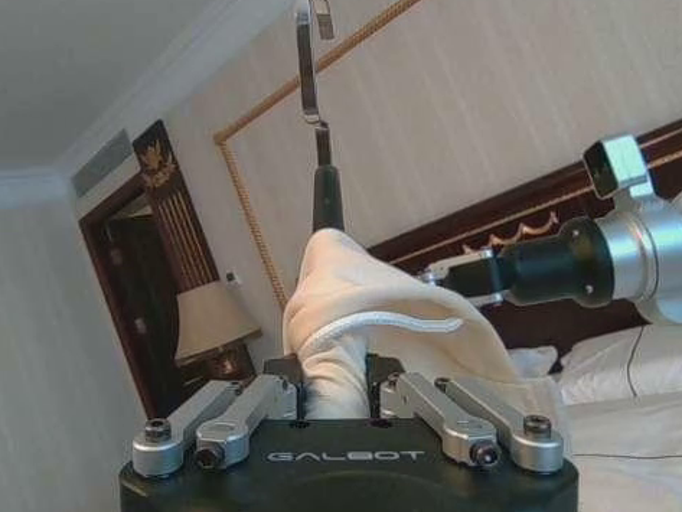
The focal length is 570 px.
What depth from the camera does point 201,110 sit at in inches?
110.22

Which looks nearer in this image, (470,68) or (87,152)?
(470,68)

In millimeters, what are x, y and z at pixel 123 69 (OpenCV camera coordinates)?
(-1115, -955, 2809)

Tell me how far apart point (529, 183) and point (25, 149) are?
9.334 feet

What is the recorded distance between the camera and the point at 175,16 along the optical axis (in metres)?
2.518

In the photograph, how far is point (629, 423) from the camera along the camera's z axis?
3.721 feet

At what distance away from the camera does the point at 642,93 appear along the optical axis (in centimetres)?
171.1

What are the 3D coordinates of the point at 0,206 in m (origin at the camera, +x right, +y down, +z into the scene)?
(-2.106, -0.302, 3.353)

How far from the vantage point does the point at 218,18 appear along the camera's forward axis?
2.579 metres

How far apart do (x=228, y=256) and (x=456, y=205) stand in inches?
49.98

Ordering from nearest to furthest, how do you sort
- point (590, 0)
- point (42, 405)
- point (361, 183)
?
point (590, 0) < point (361, 183) < point (42, 405)

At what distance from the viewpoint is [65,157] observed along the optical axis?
11.636ft

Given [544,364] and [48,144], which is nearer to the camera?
[544,364]

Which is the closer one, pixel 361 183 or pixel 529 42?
pixel 529 42

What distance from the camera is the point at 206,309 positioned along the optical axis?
2.602 meters

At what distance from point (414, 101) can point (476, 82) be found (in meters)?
0.243

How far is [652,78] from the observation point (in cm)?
169.0

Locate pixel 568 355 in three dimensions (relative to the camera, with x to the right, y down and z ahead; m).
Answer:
(0.706, 0.309, 1.830)

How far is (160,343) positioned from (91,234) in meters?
0.858

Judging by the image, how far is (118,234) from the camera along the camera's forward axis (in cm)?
374.5

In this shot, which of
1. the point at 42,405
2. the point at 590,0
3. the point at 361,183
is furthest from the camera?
the point at 42,405

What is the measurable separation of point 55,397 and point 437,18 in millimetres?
2928

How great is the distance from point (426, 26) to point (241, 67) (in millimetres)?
942
